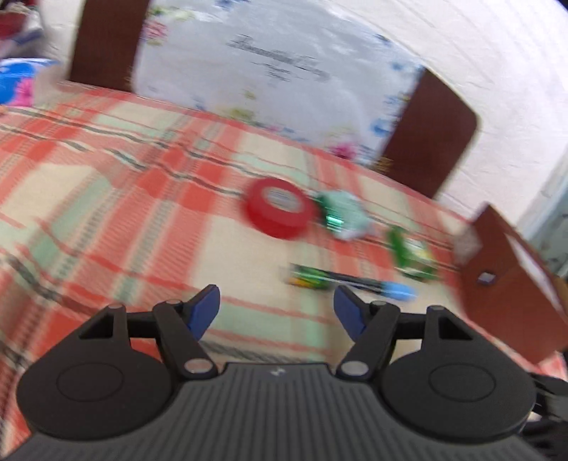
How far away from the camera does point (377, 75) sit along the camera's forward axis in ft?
1.228

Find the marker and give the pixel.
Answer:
(350, 282)

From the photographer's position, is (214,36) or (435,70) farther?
(435,70)

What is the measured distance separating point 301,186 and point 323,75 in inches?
8.45

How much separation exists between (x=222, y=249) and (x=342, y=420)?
0.559ft

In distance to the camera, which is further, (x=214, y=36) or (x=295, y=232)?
(x=214, y=36)

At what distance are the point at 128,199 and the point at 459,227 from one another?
0.582m

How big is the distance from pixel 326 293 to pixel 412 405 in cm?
16.7

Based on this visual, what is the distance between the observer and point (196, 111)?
0.381 metres

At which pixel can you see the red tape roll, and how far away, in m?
(279,207), 0.245 m

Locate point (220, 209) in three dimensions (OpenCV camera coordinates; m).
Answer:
(-0.051, -0.018, 0.234)

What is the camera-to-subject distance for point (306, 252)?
23.7 cm

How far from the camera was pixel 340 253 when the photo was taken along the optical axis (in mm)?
256

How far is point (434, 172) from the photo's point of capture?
49.7 cm

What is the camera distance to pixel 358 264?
0.255m

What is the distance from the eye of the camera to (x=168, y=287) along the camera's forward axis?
0.527 feet

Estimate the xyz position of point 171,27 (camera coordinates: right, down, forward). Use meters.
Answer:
(-0.167, -0.320, 0.306)

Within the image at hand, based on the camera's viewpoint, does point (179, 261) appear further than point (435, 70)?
No

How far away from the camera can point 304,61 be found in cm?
36.2
